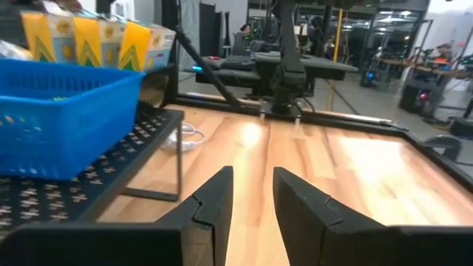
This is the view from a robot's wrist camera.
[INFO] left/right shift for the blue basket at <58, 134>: 4.2 in to the left
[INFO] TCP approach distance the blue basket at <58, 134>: 1.0 in
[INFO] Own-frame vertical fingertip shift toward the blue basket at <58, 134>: up
